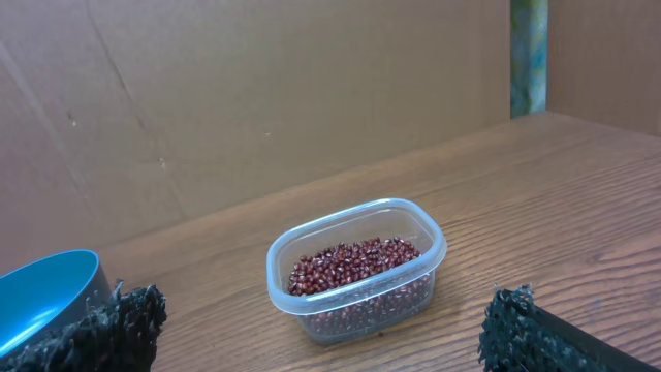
The left/right gap between the gripper fingers and the blue bowl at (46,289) measures 32 cm left.
The remaining forward travel before the fingers are even with the blue bowl is 22 cm.
